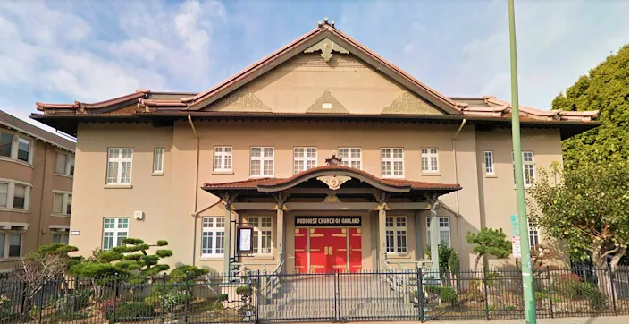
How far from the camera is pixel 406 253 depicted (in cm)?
1781

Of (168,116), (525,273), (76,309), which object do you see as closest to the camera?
(525,273)

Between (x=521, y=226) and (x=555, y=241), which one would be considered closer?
(x=521, y=226)

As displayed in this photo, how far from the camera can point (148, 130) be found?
1869 centimetres

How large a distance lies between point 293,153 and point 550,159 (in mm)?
12977

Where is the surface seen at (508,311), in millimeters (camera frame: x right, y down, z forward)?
(6160, 4777, 12242)

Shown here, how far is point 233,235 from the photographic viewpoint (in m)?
17.0

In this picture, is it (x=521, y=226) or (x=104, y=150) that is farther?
(x=104, y=150)

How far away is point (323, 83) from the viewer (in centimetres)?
1864

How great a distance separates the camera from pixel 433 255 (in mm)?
15664

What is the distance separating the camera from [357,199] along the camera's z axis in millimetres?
17500

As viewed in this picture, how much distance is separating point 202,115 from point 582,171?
16.0 metres

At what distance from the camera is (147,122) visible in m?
18.6

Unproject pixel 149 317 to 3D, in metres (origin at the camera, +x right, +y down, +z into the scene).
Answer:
(-5.15, 4.83, 11.96)

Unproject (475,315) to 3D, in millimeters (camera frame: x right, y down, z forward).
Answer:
(5045, 4807, 12031)

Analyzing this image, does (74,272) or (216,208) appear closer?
(74,272)

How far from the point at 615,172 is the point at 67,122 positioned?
23.6 metres

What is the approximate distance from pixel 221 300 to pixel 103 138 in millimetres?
10475

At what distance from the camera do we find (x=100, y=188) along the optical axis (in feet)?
59.4

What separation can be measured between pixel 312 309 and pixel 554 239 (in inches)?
510

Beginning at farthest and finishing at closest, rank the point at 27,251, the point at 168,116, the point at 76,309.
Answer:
the point at 27,251 → the point at 168,116 → the point at 76,309

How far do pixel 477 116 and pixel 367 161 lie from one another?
5.74m

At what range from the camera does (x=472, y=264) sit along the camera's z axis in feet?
59.0
